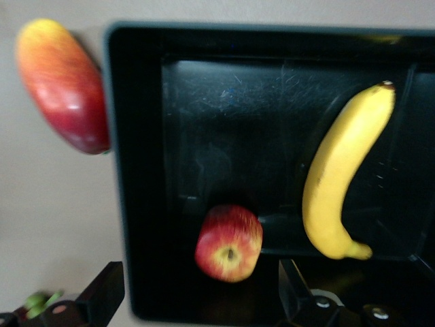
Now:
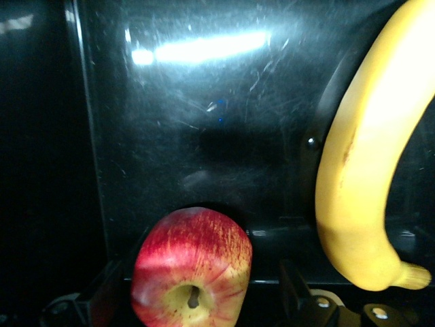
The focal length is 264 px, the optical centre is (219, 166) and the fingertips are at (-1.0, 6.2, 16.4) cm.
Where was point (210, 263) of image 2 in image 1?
[241, 237]
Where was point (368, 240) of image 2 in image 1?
[330, 227]
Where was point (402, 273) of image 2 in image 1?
[352, 248]
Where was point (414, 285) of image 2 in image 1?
[361, 256]
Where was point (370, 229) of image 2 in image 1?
[332, 221]
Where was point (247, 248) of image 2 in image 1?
[260, 230]
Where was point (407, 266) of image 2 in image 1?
[356, 244]
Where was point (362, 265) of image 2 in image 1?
[327, 242]
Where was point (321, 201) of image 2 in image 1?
[304, 203]
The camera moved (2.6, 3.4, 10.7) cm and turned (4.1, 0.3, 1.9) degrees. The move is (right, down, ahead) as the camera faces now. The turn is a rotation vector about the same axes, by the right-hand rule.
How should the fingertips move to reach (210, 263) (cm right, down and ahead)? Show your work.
Same point in image 1: (241, 237)
Lens distortion: small
With the camera's turn undone = (241, 237) rotated by (-4.1, -0.3, -1.9) degrees = (243, 257)
Parallax in x = 243 - 210 = 33 px
Pixels from centre = 243 - 219 = 24 px
Depth = (focal length * move right - pixels from centre * move ahead) / parallax = (264 * 2.6 - 24 * 10.7) / 33 = (686.4 - 256.8) / 33 = 429.6 / 33 = 13.0 cm
Right of the camera = (x - centre x) * depth / focal length = (210 - 219) * 13.0 / 264 = -0.4 cm
Down from the camera = (y - centre y) * depth / focal length = (263 - 166) * 13.0 / 264 = 4.8 cm
From the fingertips = (right, down, depth) - fingertips = (-0.4, 4.8, 13.0) - (-1.0, 6.2, 16.4) = (0.6, -1.4, -3.4) cm
Would closing now pinch that exact spot? maybe
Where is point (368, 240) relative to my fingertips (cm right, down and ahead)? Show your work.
Same point in image 1: (330, 227)
Lens distortion: small
With the camera's turn undone = (330, 227) rotated by (-4.1, -0.3, -1.9) degrees = (333, 243)
Parallax in x = 333 - 368 = -35 px
Pixels from centre = 333 - 219 = 114 px
Depth = (focal length * move right - pixels from centre * move ahead) / parallax = (264 * 2.6 - 114 * 10.7) / (-35) = (686.4 - 1219.8) / (-35) = -533.4 / (-35) = 15.2 cm
Right of the camera = (x - centre x) * depth / focal length = (368 - 219) * 15.2 / 264 = 8.6 cm
Down from the camera = (y - centre y) * depth / focal length = (240 - 166) * 15.2 / 264 = 4.3 cm
From the fingertips = (right, down, depth) - fingertips = (8.6, 4.3, 15.2) - (-1.0, 6.2, 16.4) = (9.6, -1.9, -1.2) cm
Would closing now pinch that exact spot? no
